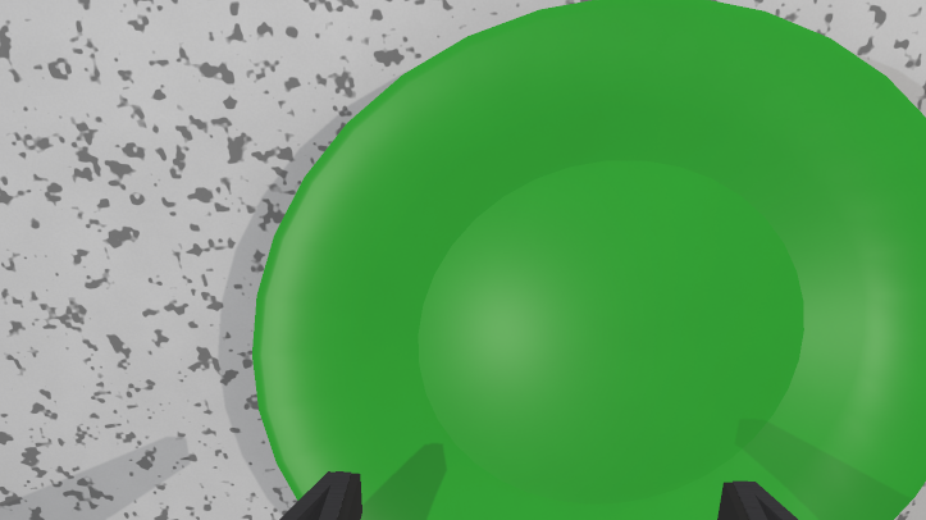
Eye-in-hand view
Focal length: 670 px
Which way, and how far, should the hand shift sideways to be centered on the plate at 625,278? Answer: From here, 3.3 centimeters right.
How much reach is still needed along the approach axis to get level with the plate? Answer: 8.8 centimeters from the fingertips.
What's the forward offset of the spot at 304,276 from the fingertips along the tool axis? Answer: Roughly 6.9 centimeters ahead of the tips.
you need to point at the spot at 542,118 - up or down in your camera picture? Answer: Shift up, then it points at the spot at 542,118.
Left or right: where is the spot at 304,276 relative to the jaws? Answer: I'd say left.
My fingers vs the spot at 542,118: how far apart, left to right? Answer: Approximately 0.3 centimeters right.
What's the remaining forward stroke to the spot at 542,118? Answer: 8.1 centimeters ahead.
